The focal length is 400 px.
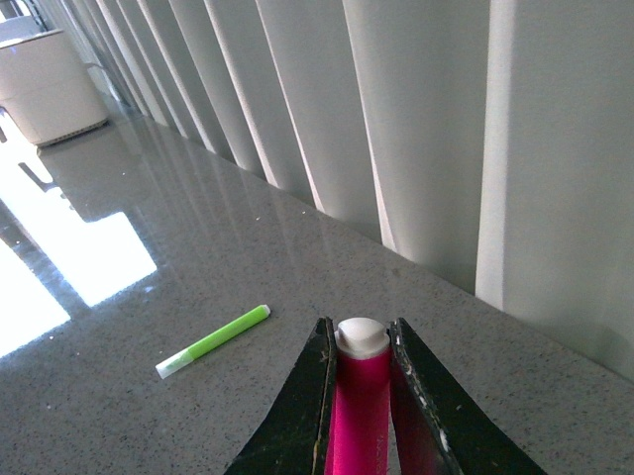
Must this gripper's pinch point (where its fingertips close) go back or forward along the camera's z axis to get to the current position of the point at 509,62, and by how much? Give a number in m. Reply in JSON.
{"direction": "forward", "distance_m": 0.148}

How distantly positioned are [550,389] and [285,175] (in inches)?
19.74

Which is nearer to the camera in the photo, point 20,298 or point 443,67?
point 443,67

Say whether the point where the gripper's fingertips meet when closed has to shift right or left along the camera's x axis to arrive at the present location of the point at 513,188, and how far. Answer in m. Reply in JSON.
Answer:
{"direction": "right", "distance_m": 0.144}

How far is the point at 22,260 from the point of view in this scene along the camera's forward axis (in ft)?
2.295

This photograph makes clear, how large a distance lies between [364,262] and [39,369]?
0.413 m

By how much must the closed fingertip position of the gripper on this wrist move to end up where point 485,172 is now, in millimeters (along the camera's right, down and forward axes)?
(128, -79, 217)

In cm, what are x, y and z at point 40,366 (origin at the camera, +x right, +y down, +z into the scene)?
(-33.3, 15.0, 47.0)

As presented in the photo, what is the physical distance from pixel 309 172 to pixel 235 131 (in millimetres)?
257

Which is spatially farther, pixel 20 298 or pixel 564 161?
pixel 20 298

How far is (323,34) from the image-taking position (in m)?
0.434

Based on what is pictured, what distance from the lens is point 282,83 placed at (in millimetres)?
496

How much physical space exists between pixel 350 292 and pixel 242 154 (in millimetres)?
447

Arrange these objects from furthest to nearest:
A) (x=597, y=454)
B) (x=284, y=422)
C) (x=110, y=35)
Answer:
(x=110, y=35) → (x=597, y=454) → (x=284, y=422)

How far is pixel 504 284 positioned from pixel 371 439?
317 mm

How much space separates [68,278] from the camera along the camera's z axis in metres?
0.618

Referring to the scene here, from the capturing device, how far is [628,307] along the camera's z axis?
13.22 inches

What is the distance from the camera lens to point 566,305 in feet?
1.213

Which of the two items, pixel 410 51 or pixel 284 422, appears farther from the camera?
pixel 410 51

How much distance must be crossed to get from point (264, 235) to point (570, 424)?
0.436 meters

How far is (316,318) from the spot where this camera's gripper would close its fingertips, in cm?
34.8

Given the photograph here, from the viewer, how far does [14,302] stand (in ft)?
1.957

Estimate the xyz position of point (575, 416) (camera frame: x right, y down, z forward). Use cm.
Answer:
(20.0, 13.5, 30.3)

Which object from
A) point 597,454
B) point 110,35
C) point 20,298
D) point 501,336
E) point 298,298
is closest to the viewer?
point 597,454

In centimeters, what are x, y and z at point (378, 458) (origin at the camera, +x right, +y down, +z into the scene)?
(1.6, 5.7, 10.3)

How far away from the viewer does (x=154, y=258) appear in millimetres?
610

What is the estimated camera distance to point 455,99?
36.0cm
